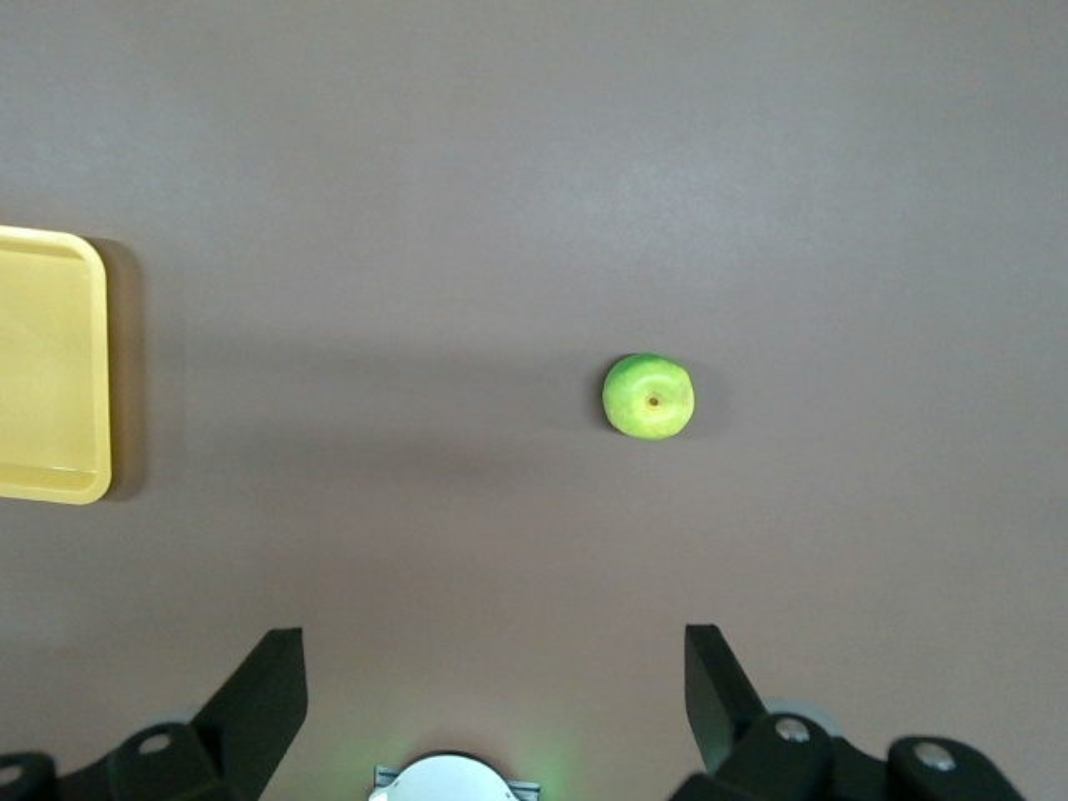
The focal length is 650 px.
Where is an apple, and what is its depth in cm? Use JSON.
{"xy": [646, 396], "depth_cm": 56.2}
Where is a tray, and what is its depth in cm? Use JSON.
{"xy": [54, 299], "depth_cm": 62.0}
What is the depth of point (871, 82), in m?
0.561
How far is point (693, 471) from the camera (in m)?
0.641
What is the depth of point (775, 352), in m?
0.615
